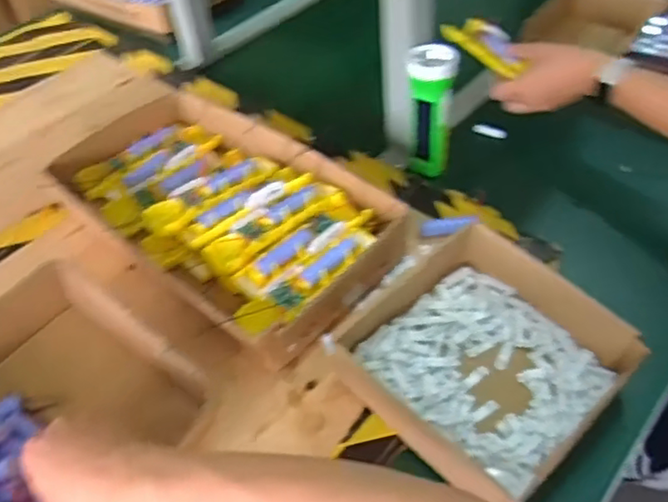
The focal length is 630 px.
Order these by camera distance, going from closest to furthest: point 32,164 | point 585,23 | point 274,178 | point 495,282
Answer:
point 495,282 → point 274,178 → point 32,164 → point 585,23

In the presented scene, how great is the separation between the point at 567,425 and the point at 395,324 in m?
0.18

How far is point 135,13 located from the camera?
3.487ft

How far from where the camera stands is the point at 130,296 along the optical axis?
0.73m

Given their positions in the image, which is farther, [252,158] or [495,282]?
[252,158]

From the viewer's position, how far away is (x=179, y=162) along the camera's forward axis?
818 mm

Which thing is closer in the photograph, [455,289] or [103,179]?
[455,289]

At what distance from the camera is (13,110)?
1002 millimetres

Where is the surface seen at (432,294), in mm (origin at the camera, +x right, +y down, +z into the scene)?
(102, 45, 652)

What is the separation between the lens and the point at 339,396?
60.0 cm

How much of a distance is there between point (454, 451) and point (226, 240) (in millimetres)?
320

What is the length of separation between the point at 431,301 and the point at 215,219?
0.26m

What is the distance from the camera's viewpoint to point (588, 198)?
0.85 metres

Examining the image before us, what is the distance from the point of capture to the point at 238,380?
623 mm

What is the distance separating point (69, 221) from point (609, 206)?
69.9 cm

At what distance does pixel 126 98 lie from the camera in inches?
38.46

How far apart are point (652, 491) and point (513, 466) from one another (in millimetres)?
886

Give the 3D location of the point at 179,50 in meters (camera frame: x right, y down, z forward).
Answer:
(-0.260, -0.339, 1.063)

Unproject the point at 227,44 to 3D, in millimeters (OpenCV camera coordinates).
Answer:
(-185, -357, 1089)

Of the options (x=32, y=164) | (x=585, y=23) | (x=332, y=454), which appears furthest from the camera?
(x=585, y=23)

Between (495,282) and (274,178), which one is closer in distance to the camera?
(495,282)

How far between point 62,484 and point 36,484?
3.2cm

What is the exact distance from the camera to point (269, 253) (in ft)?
2.13
